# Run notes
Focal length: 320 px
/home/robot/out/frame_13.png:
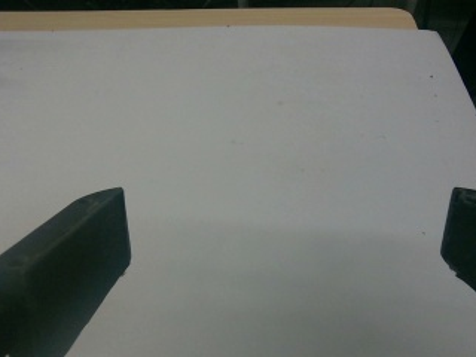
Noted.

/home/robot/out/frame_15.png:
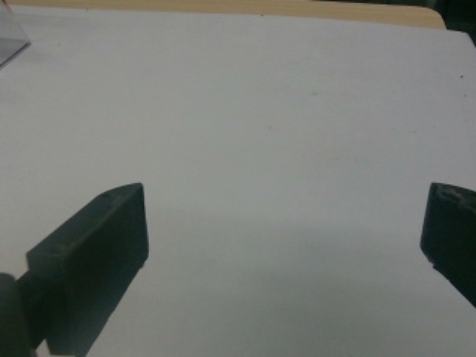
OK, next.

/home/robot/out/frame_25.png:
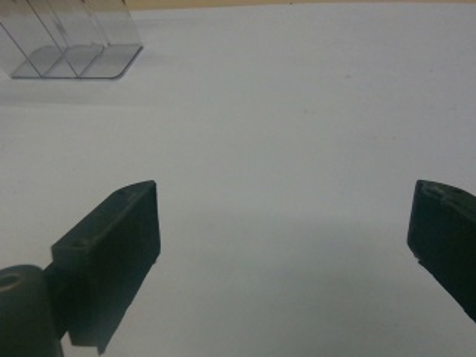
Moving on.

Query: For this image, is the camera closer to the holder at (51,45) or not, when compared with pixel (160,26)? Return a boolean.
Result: True
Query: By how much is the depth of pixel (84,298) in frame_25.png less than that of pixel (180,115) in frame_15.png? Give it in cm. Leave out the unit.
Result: 18.2
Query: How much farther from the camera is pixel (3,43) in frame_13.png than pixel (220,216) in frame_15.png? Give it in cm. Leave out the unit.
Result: 17.5
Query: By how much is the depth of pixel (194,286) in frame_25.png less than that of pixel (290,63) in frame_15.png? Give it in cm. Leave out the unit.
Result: 11.4
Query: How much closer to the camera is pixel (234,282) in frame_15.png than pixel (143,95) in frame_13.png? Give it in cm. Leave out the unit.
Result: 10.7
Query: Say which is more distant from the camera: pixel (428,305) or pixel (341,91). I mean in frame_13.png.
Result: pixel (341,91)
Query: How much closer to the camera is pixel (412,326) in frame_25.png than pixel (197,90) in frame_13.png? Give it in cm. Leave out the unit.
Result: 13.1
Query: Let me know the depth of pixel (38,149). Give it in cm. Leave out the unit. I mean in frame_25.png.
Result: 25.4
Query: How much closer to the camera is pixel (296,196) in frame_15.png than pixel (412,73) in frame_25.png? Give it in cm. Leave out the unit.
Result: 4.8
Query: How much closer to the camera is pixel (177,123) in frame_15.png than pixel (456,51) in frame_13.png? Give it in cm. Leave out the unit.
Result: 78.0
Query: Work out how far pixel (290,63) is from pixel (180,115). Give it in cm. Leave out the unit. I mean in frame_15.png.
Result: 10.9
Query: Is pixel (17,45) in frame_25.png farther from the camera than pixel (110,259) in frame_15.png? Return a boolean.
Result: True
